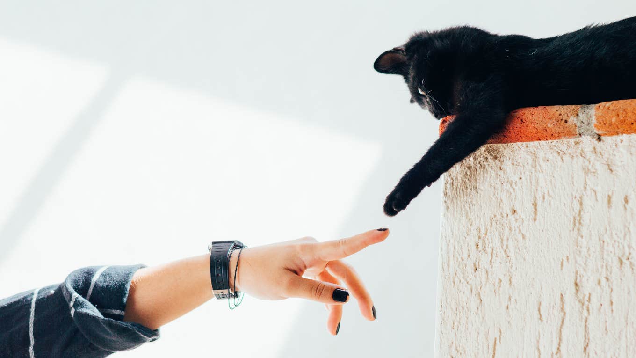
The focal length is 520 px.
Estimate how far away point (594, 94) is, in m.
0.687
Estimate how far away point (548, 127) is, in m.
0.634
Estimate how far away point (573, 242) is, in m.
0.606
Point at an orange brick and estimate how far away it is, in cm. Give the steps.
Pixel: (533, 124)
Edges: (439, 132), (575, 121)
Size in pixels = sqrt((575 - 439)**2 + (132 - 121)**2) = 136 px
Real size ~ 17.0 cm
Distance from the camera = focal length * real size / size in pixels = 520 * 17.0 / 136 = 65.0 cm
